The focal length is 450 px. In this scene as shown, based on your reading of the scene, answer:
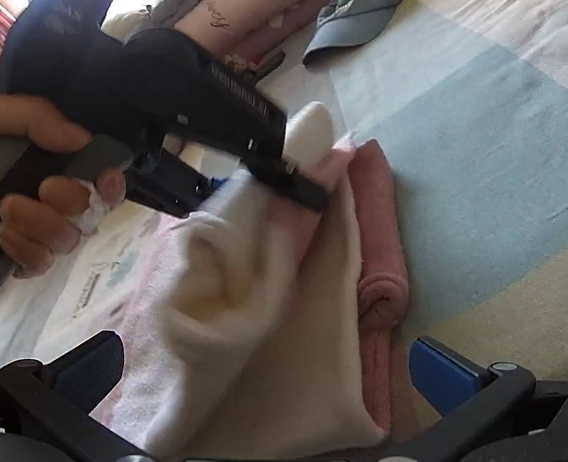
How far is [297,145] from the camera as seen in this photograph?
0.887 ft

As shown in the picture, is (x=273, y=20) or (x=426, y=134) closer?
(x=426, y=134)

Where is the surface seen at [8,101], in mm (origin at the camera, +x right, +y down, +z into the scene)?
(-112, -53, 153)

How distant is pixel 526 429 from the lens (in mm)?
77

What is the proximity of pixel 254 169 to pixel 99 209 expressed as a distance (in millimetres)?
80

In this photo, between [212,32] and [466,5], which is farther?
[212,32]

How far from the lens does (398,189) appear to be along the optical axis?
1.039ft

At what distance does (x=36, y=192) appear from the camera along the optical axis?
0.160 metres

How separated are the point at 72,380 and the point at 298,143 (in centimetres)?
20.7

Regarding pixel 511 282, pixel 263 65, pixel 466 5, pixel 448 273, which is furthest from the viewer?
pixel 263 65

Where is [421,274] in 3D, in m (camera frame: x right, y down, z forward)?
(0.079, 0.025, 0.250)

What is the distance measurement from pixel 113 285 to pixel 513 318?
0.533 meters

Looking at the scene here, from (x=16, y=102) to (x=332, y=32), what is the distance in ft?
1.818

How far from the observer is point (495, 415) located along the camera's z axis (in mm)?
68

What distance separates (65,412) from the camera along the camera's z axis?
68 mm

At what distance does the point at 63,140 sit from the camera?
0.533 feet

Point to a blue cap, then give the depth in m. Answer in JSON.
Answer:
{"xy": [360, 3], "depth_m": 0.613}

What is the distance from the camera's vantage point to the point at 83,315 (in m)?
0.587

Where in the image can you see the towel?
(258, 278)
